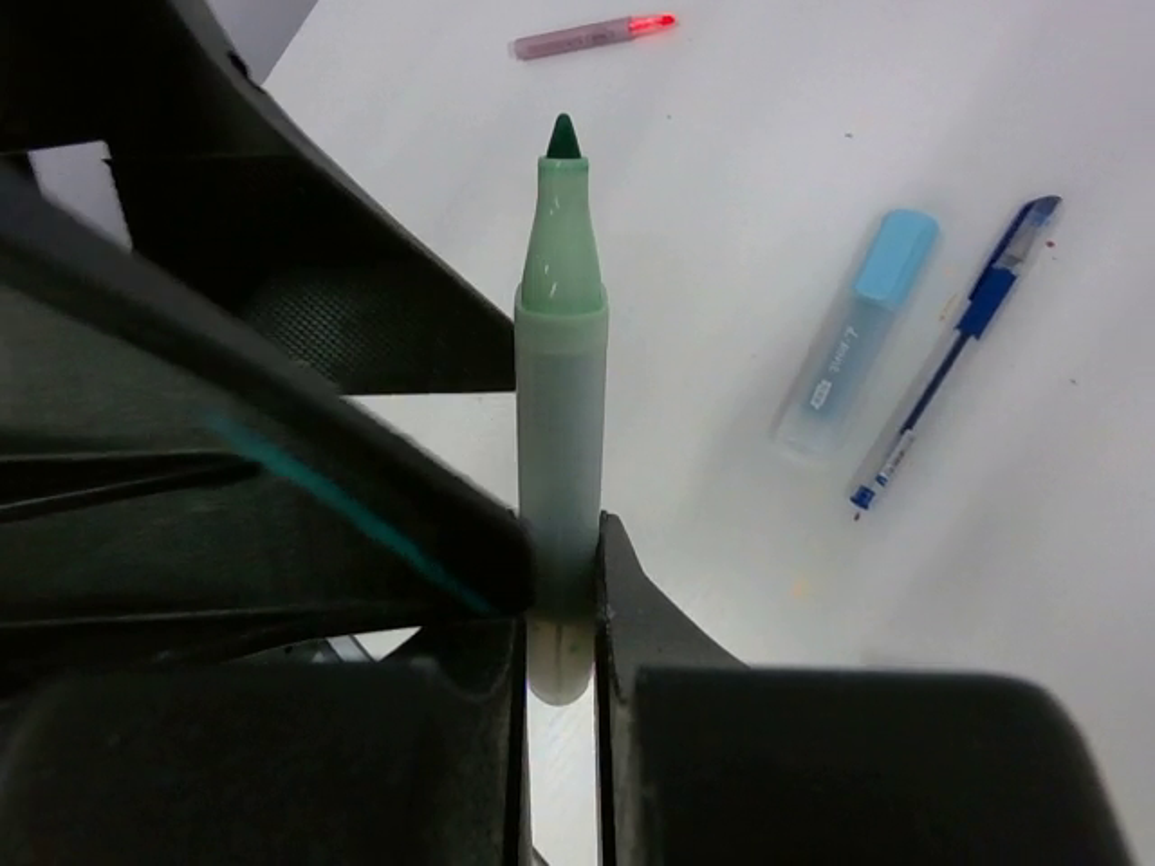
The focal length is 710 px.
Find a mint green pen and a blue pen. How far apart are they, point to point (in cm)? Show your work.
Mint green pen: pixel (560, 311), depth ≈ 9.6 cm
Blue pen: pixel (997, 280), depth ≈ 28.7 cm
Gap across the image ≈ 18.2 cm
Depth gap = 28.7 - 9.6 = 19.1 cm
Straight-line distance = √(gap across the image² + depth gap²) = √(18.2² + 19.1²) = 26.4 cm
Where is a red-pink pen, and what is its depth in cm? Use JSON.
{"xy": [600, 35], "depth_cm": 40.6}
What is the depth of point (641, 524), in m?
0.333
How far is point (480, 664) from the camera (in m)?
0.076
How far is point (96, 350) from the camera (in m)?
0.061
